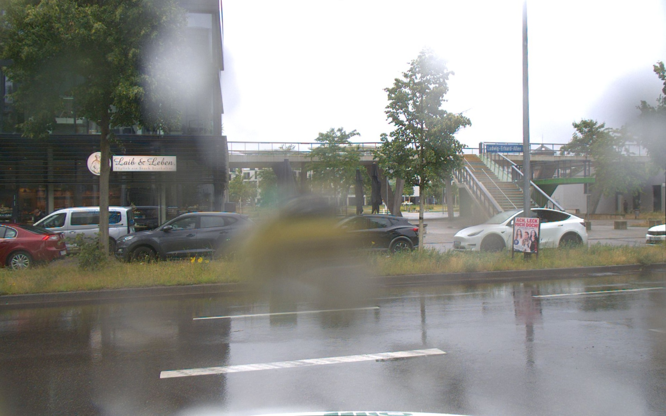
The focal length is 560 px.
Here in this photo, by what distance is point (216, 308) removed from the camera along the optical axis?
11993mm

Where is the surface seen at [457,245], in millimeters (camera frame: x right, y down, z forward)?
(3444, 1117, 16169)

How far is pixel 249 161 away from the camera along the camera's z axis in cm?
5230

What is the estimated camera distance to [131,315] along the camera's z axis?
1159cm

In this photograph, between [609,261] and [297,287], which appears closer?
[297,287]

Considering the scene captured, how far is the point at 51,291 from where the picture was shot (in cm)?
1115

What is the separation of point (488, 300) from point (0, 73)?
12855mm

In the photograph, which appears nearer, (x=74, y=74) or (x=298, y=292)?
(x=298, y=292)

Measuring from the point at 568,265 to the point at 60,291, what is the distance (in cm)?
1172

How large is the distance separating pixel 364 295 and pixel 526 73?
7.13m

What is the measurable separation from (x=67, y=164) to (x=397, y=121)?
18743 mm

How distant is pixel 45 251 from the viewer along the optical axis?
16122mm

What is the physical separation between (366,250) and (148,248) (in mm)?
6608

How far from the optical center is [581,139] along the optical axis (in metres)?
78.6

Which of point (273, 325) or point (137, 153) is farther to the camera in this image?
point (137, 153)

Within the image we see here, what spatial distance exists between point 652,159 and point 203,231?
48.0ft

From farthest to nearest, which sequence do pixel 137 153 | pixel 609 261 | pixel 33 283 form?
1. pixel 137 153
2. pixel 609 261
3. pixel 33 283

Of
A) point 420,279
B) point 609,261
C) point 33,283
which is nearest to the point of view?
point 33,283

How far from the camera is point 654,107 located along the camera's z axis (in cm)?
1738

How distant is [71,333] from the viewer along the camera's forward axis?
13.8 metres

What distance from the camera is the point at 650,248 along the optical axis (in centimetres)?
1723

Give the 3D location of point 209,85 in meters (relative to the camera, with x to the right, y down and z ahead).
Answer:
(-7.00, -6.20, 30.45)

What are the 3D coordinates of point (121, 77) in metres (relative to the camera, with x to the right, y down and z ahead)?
(-5.18, -2.88, 13.37)
